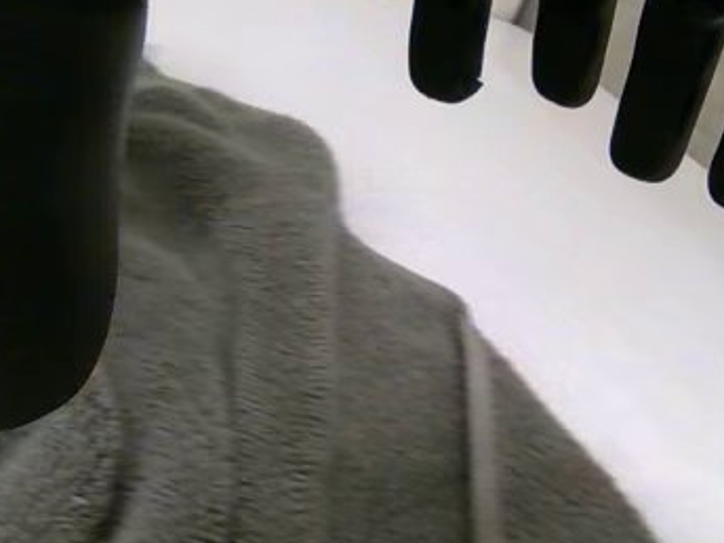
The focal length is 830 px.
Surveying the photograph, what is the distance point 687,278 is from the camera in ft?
1.843

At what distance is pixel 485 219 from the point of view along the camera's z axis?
537 mm

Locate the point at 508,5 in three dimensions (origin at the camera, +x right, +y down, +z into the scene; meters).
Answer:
(0.165, -0.298, 0.936)

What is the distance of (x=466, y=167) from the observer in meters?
0.587

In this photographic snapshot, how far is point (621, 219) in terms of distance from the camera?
0.609 metres

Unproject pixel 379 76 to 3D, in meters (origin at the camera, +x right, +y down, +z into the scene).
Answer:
(0.015, -0.151, 0.658)

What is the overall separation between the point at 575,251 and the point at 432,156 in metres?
0.120

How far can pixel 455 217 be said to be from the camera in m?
0.527

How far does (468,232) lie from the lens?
1.698 feet

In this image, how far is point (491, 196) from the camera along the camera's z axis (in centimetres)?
56.6

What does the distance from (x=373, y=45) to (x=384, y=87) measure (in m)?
0.081

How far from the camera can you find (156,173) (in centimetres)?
36.5

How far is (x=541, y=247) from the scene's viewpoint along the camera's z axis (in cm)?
53.4

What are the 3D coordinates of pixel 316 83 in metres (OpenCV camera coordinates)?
(-0.031, -0.134, 0.606)
